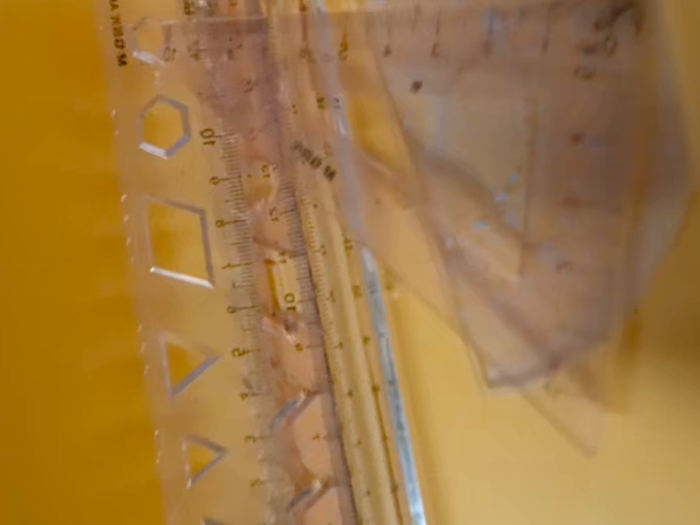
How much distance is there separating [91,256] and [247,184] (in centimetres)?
4.4

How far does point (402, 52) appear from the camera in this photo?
5.62 inches

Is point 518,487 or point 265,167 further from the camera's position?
point 265,167

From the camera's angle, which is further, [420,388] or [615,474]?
[420,388]

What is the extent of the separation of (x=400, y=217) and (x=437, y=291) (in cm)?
1.6

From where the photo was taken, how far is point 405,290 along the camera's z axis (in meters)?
0.150

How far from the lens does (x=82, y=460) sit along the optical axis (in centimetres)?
17.0

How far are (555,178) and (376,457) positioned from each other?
0.233 ft

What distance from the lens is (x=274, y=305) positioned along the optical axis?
0.172 m

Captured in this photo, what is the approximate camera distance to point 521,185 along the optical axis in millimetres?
130

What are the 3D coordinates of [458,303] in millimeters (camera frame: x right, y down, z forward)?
(21, 7, 142)

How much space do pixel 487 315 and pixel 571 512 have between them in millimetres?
36

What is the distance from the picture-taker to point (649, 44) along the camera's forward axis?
11.4 cm

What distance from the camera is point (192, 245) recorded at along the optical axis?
170mm

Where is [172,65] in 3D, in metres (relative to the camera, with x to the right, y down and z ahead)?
(-0.045, -0.047, 0.170)

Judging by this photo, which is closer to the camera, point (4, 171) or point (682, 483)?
point (682, 483)

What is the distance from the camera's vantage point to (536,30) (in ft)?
0.409

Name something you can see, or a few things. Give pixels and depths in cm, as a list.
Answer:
- stencil ruler [212,269]: 17.0 cm
- slim strip [346,299]: 16.0 cm
- tinted set square [534,205]: 12.9 cm
